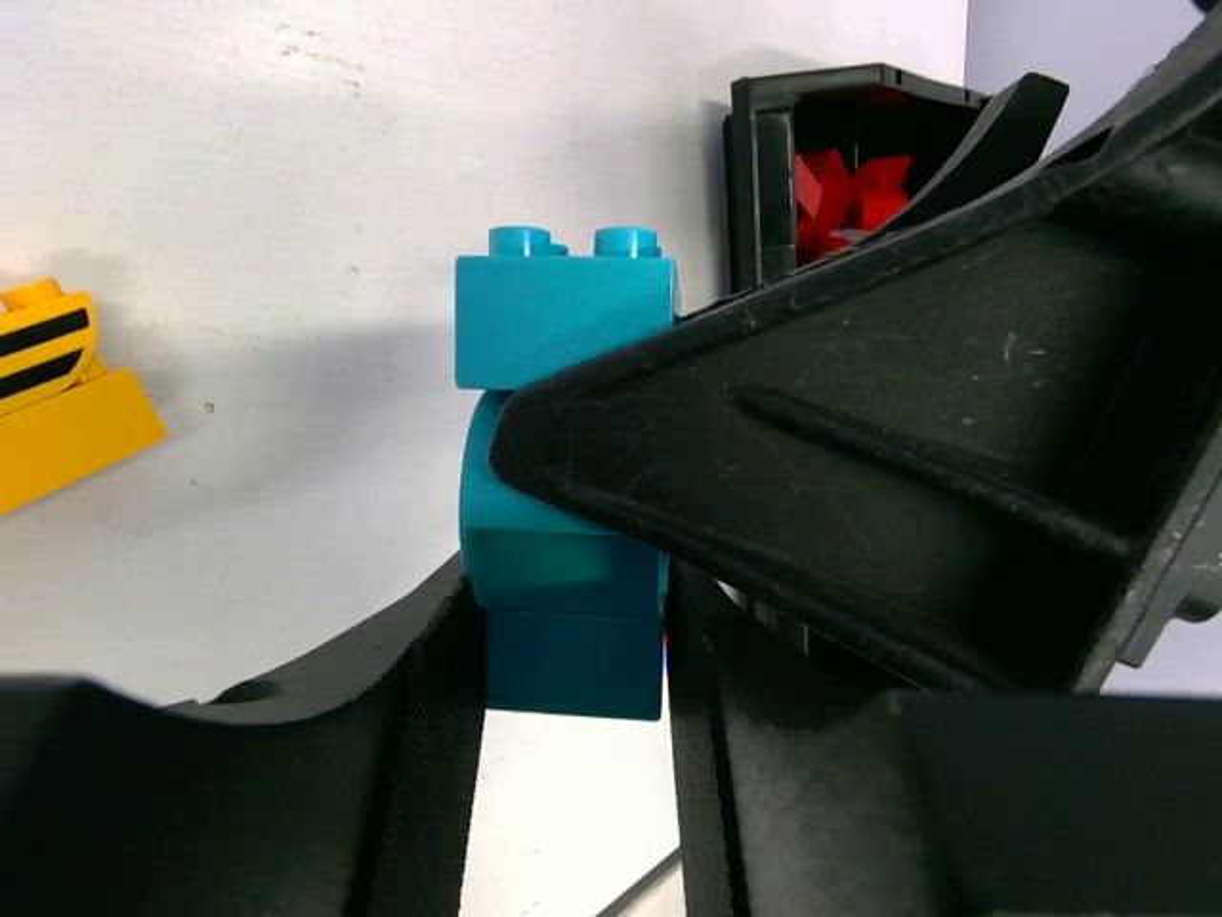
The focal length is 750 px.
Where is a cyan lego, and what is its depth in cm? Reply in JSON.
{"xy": [541, 310], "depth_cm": 10.3}
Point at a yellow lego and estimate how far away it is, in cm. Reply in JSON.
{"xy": [79, 415], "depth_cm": 16.7}
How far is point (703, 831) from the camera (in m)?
0.08
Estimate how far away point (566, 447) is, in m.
0.10
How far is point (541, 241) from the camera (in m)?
0.11
